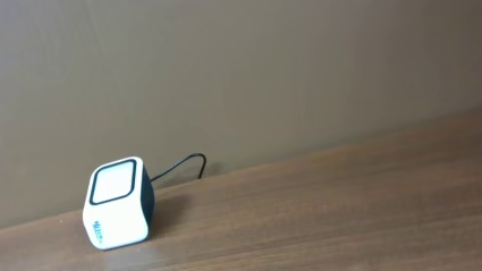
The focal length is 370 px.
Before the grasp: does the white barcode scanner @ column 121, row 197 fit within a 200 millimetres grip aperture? Yes.
